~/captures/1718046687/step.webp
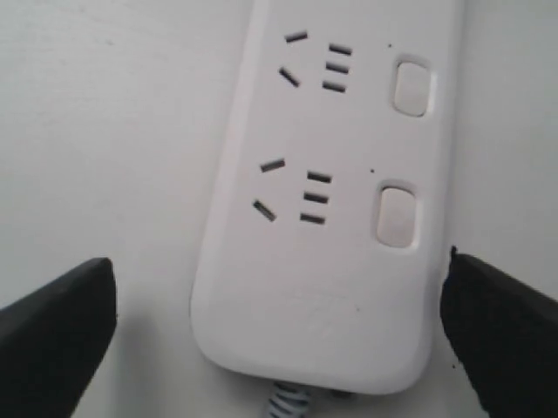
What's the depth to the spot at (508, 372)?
Approx. 9.5 centimeters

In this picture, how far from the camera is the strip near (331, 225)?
Approx. 12.7 centimeters

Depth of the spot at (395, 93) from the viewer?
Approx. 14.0 centimeters

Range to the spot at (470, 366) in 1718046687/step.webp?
Approx. 11.0 centimeters

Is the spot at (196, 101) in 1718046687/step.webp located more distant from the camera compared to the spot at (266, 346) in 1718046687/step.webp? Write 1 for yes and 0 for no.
1

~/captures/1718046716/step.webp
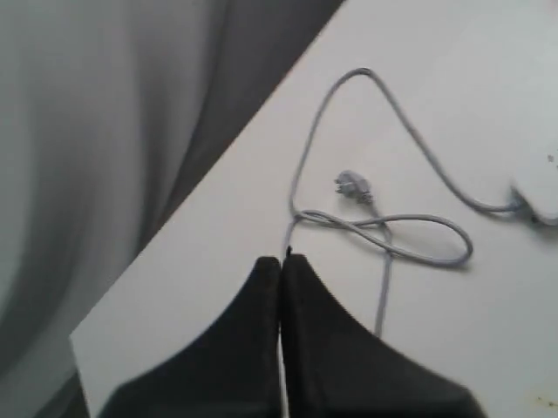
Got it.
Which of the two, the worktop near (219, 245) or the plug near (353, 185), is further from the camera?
The worktop

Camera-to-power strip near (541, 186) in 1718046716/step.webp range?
Approx. 43.7 centimeters

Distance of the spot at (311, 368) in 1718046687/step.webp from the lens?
Approx. 11.8 centimeters

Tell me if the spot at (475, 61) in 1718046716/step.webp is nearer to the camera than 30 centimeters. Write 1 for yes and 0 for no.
0

